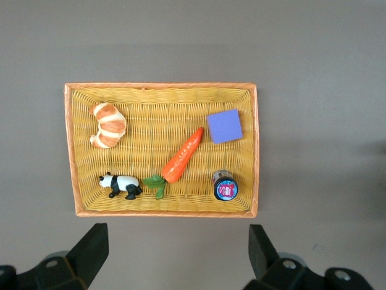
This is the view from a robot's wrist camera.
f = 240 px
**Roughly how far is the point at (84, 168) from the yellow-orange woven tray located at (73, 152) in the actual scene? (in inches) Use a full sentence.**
The yellow-orange woven tray located at (73, 152) lies at a distance from the point at (84, 168) of about 1.8 in.

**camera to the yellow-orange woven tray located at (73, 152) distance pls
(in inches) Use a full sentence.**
The depth of the yellow-orange woven tray located at (73, 152) is 19.9 in.

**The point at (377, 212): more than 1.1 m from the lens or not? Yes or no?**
no

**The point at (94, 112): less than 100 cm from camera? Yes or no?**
yes

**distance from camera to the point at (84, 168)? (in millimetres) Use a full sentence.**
The z-distance from the camera to the point at (84, 168) is 532 mm.

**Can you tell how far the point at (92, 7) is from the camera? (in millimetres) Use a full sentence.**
In camera coordinates, the point at (92, 7) has a depth of 531 mm.

